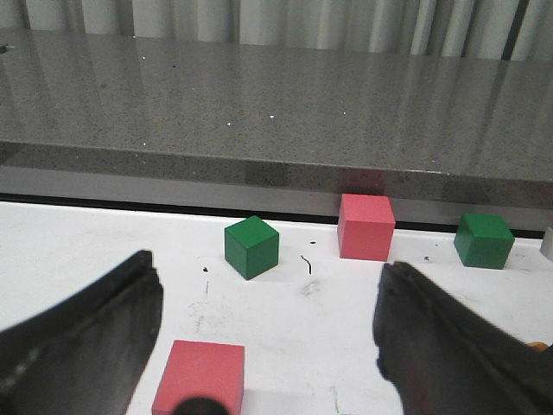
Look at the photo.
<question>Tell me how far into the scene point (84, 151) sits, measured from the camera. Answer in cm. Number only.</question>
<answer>57.2</answer>
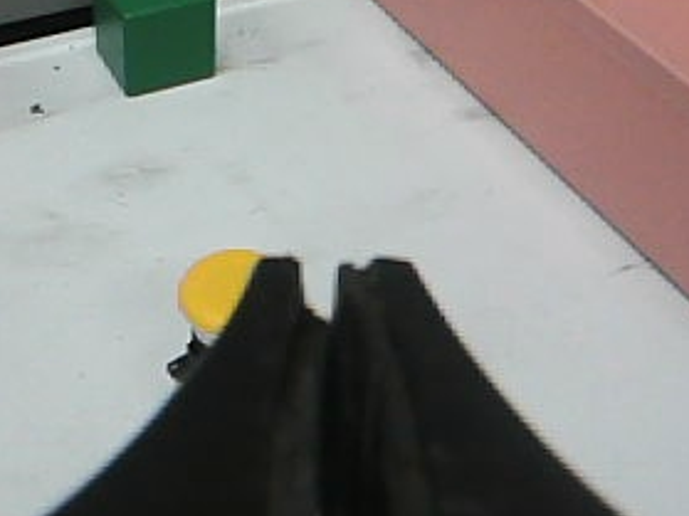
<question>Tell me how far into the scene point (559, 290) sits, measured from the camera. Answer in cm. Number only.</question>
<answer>52.0</answer>
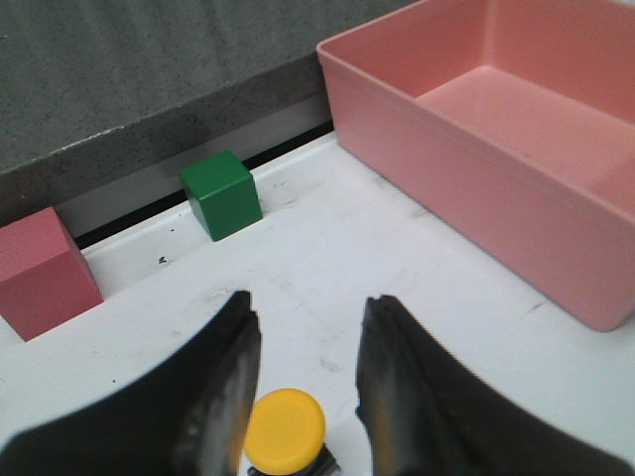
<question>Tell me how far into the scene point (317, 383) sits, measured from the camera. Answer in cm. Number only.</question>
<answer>30.9</answer>
